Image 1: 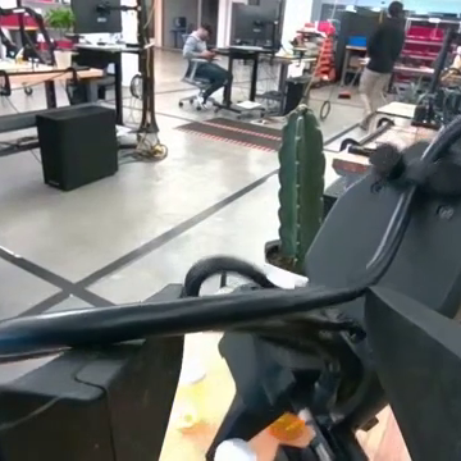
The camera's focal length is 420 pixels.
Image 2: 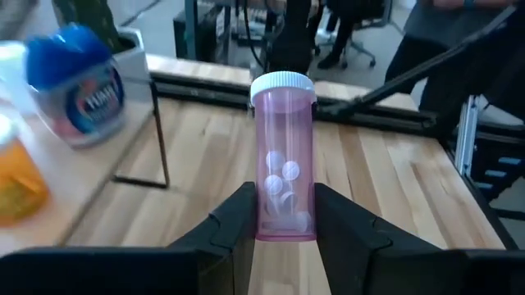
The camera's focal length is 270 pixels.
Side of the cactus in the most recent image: left.
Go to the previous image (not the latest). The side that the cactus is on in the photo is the right.
